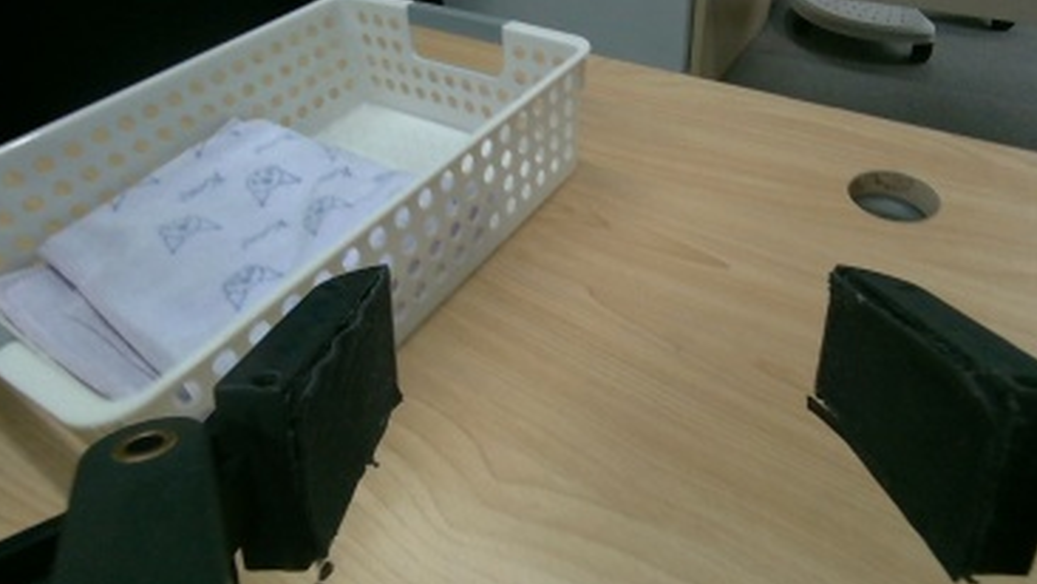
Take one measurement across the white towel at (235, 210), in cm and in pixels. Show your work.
Real span ≈ 14.6 cm
Endpoints: (100, 310), (324, 145)
Span in the image = sqrt((324 - 100)^2 + (310 - 145)^2) = 278 px
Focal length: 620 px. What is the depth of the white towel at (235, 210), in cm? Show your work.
Distance = focal length * real span / span in the image = 620 * 14.6 / 278 = 32.6 cm
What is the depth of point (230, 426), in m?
0.063
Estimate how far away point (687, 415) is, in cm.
26.2
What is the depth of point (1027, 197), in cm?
35.0
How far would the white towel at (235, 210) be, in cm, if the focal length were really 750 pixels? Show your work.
Distance = focal length * real span / span in the image = 750 * 14.6 / 278 = 39.4 cm
